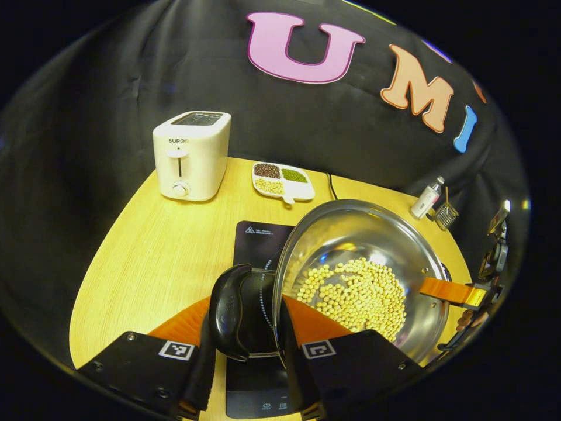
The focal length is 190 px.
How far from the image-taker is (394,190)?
25.25 inches

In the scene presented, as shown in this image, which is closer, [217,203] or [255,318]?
[255,318]

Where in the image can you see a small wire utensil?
(446,216)

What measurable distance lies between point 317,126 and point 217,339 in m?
0.529

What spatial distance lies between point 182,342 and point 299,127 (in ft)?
1.715

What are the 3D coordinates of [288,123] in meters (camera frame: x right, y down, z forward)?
(0.031, -0.257, 0.444)

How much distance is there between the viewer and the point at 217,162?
30.6cm

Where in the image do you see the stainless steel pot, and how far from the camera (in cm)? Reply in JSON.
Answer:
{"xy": [376, 257], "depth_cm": 24.6}

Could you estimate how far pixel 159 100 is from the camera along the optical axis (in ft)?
1.034

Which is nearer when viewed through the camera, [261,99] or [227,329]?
[227,329]

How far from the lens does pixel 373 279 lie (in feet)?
0.740

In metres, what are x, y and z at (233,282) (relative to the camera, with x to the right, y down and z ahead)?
(-0.029, 0.053, 0.110)

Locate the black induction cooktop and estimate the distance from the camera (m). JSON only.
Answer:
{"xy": [257, 237], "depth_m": 0.268}

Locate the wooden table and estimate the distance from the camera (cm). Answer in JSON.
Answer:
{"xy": [155, 264], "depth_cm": 21.3}

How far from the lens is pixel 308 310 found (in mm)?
109

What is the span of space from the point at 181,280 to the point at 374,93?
2.226 ft

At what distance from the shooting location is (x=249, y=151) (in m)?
0.493

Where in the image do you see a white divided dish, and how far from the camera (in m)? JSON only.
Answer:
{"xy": [283, 180], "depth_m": 0.436}

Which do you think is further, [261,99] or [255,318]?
[261,99]

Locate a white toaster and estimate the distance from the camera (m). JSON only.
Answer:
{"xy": [191, 155], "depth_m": 0.257}

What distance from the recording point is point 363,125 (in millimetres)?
466

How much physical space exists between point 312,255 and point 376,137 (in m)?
0.508

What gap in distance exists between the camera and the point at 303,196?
412mm
